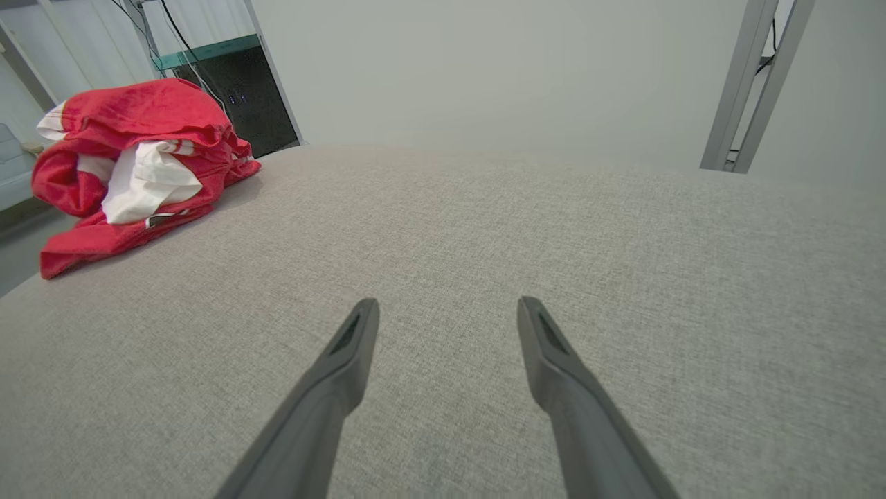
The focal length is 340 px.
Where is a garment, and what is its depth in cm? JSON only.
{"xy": [146, 158], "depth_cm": 30.1}
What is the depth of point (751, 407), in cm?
12.3
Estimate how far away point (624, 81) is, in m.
0.495
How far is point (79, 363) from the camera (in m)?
0.217
